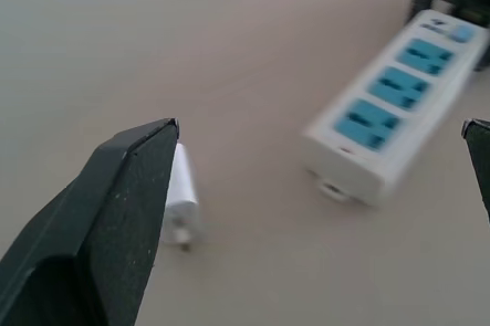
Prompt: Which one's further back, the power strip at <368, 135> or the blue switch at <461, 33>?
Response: The blue switch

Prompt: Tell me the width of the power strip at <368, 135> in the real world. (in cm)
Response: 6 centimetres

